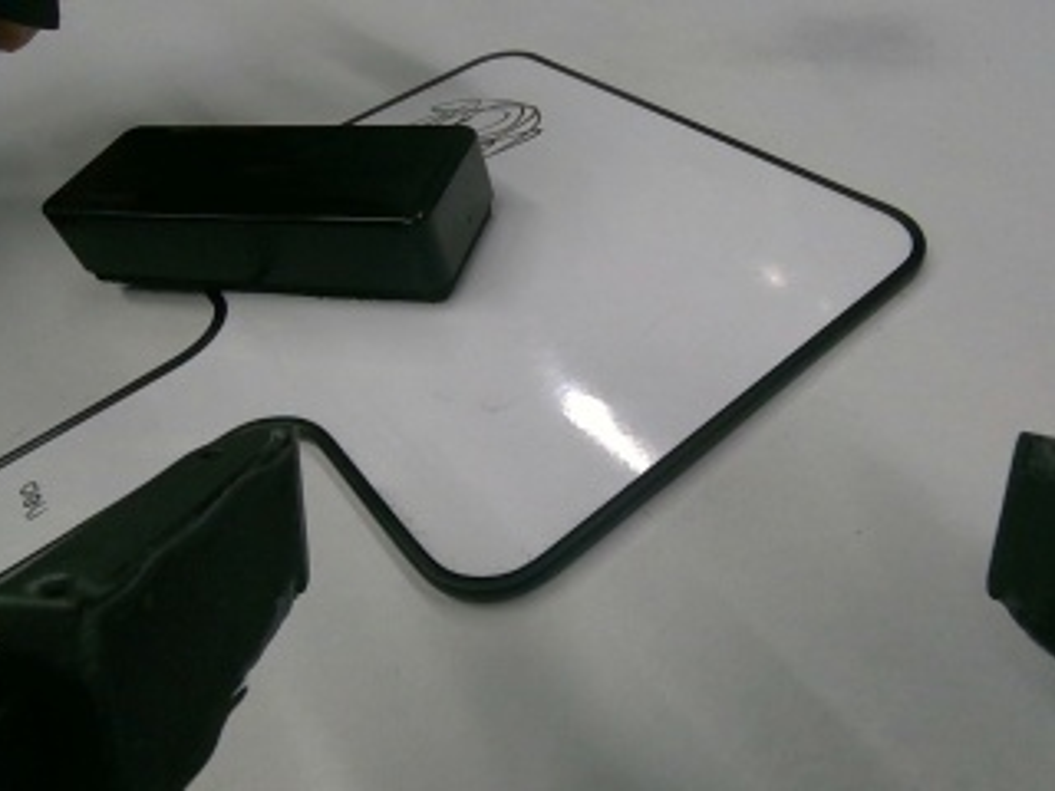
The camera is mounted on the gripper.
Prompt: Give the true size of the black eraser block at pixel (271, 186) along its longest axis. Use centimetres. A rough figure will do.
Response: 13cm

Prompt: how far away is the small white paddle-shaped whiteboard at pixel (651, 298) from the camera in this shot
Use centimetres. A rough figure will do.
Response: 19cm

